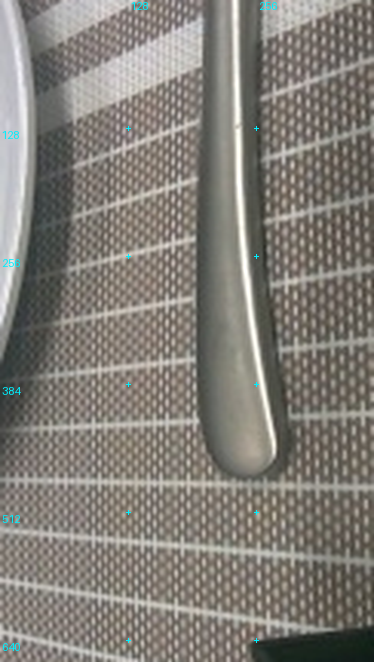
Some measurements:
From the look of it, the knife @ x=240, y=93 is 13.7 centimeters from the camera.
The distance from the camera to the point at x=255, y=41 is 13.8 centimeters.
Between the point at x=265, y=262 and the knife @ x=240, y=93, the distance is 3.6 centimeters.
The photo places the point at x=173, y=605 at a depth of 13.7 centimeters.
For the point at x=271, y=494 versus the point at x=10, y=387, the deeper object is the point at x=10, y=387.
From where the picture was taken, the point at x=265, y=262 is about 13.1 centimeters away.
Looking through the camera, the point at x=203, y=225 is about 14.0 centimeters away.
